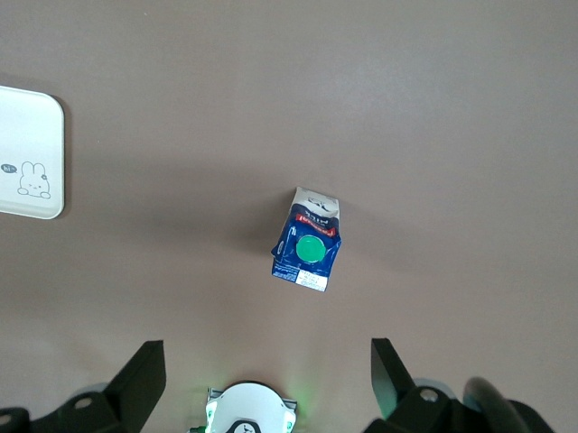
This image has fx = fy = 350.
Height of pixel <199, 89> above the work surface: 0.000 m.
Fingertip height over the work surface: 0.457 m.
